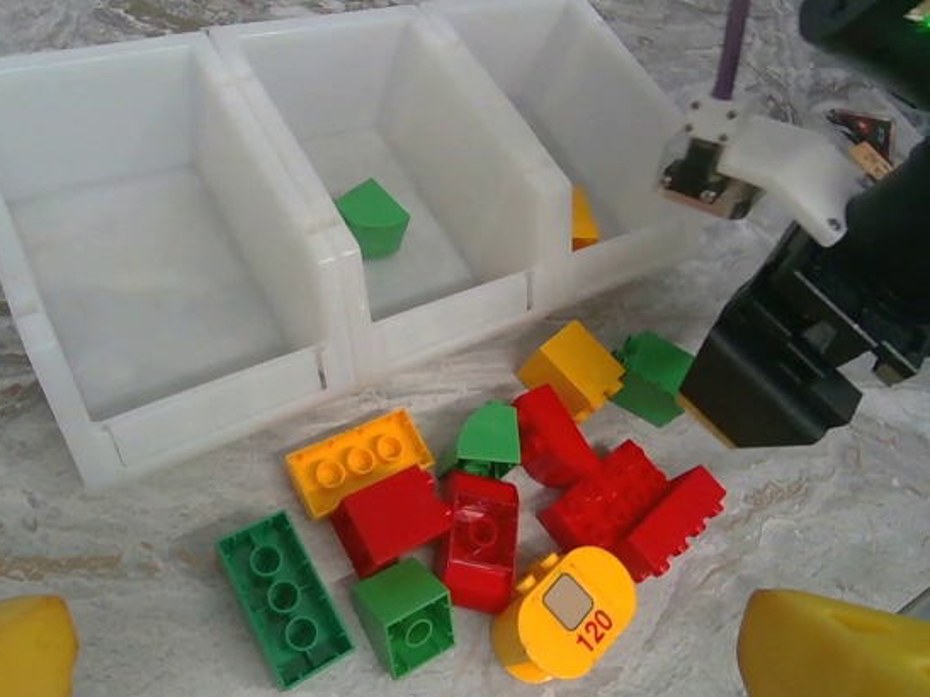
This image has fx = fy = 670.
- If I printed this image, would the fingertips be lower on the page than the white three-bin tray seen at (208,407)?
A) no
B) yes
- B
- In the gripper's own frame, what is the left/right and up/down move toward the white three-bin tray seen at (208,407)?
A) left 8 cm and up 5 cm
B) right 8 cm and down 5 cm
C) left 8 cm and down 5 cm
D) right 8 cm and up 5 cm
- C
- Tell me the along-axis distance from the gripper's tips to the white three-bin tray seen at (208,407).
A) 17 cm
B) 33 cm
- A
